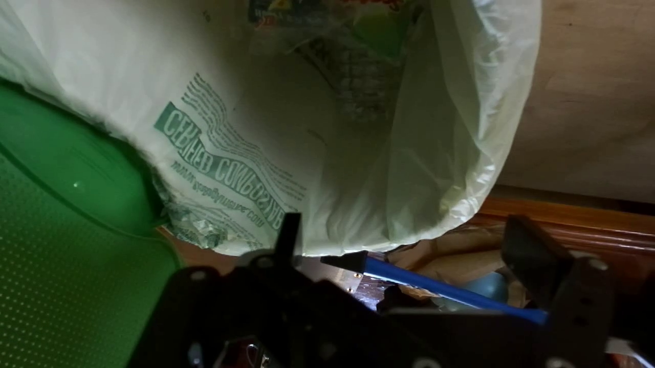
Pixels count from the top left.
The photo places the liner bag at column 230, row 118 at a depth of 0.258 m.
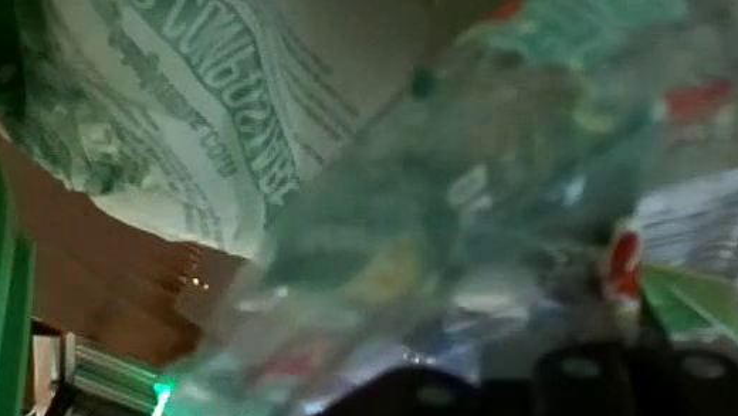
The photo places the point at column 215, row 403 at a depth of 0.170 m.
